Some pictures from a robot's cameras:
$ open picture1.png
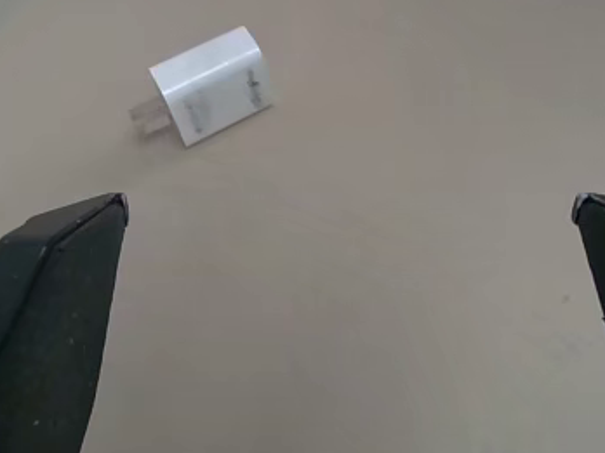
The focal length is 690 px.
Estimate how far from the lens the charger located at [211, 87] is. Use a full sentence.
The distance between the lens and the charger located at [211, 87] is 10.7 inches.
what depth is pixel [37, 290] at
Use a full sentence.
The camera sees pixel [37, 290] at a depth of 2.8 inches.
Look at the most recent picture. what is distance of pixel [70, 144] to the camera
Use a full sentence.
Seen from the camera, pixel [70, 144] lies at a depth of 11.7 inches.
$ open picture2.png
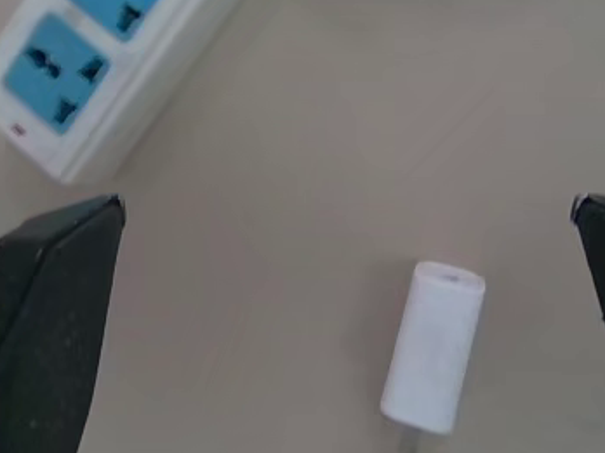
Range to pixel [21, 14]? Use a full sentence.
Along the camera's viewing axis, pixel [21, 14] is 9.0 inches out.
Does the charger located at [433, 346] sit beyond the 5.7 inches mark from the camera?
Yes
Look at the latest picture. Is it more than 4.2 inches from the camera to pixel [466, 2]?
Yes
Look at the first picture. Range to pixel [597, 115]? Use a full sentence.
From the lens, pixel [597, 115] is about 10.6 inches away.
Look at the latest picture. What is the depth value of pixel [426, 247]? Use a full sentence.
The distance from the camera to pixel [426, 247] is 9.2 inches.
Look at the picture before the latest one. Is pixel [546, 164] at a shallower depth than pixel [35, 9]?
Yes
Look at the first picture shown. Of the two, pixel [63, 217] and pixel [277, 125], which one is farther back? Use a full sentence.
Of pixel [63, 217] and pixel [277, 125], the one with the larger depth is pixel [277, 125].
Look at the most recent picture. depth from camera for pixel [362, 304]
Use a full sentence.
From the lens, pixel [362, 304] is about 9.5 inches away.
